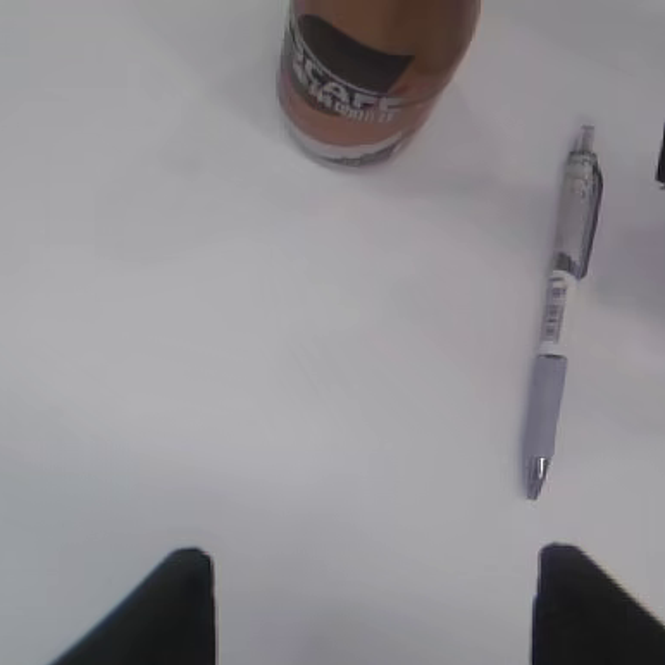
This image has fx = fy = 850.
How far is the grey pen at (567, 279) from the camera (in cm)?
32.5
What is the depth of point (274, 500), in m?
0.291
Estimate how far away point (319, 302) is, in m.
0.301
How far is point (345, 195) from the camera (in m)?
0.307
